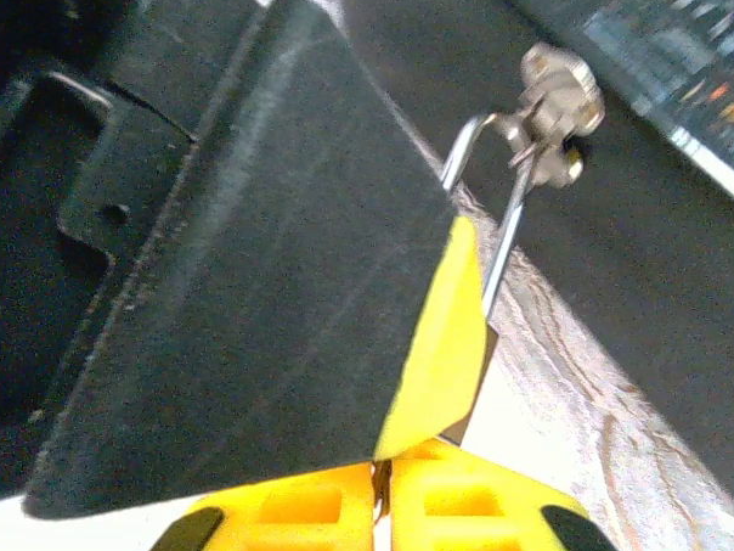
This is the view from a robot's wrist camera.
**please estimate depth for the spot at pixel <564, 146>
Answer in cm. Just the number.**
11.2

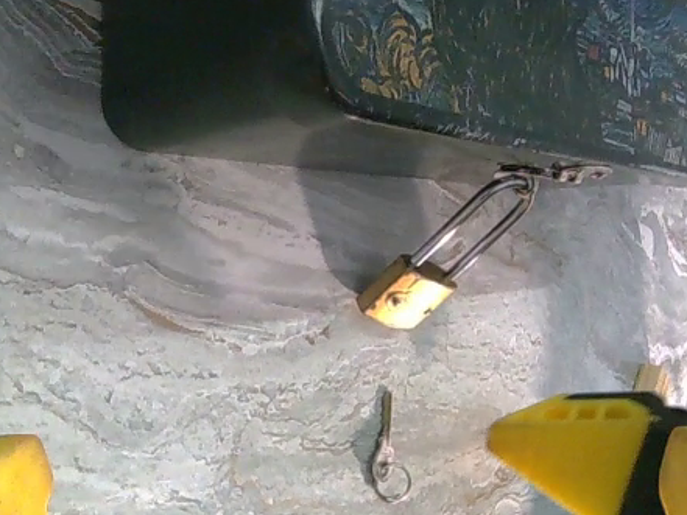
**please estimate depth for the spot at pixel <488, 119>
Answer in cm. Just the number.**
13.6

